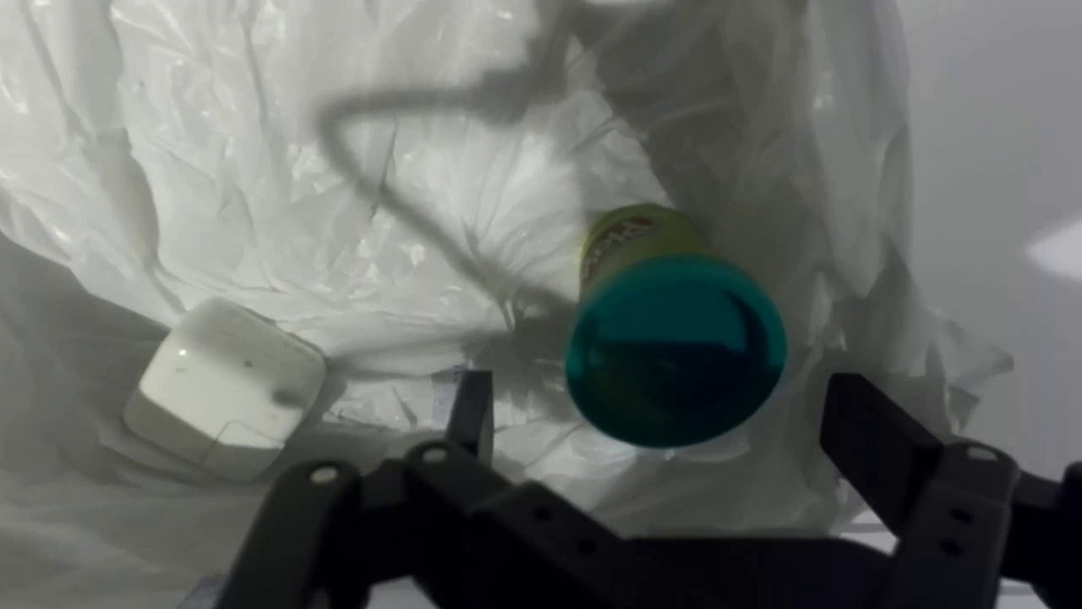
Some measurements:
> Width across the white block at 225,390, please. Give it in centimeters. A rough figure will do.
5
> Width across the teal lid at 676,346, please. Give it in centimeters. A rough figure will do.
5
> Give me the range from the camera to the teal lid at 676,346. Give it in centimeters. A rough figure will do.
15
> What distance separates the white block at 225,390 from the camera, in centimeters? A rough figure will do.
18
